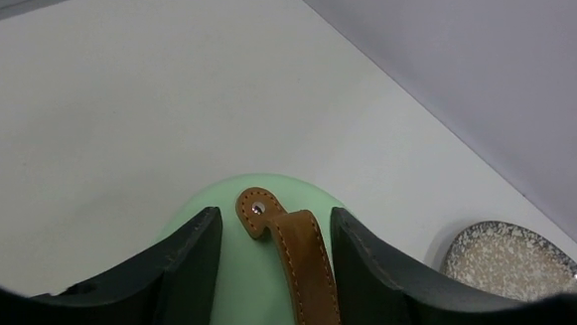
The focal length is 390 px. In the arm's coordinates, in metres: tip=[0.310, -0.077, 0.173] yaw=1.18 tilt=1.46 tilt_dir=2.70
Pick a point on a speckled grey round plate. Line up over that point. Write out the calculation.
Speckled grey round plate: pixel (500, 257)
Going straight down, the gripper lands at: (272, 218)
Error right in the image ≈ 0.352 m
Error up in the image ≈ 0.091 m (measured in the arm's xy plane; from this camera angle, the point appears below the landing spot)
Image right, in the arm's axes = (cos(yaw), sin(yaw)) = (cos(1.18), sin(1.18)) = (0.381, 0.925)
Image up, in the arm's axes = (-sin(yaw), cos(yaw)) = (-0.925, 0.381)
Move = error right * image right + error up * image up = 0.352 * (0.381, 0.925) + 0.091 * (-0.925, 0.381) = (0.050, 0.360) m
New position = tip + move = (0.310, -0.077) + (0.050, 0.360) = (0.360, 0.283) m
Distance to move = sqrt(0.050^2 + 0.360^2) = 0.363 m
Already lined up (within 0.02 m)? 0.363 >= 0.02, so no
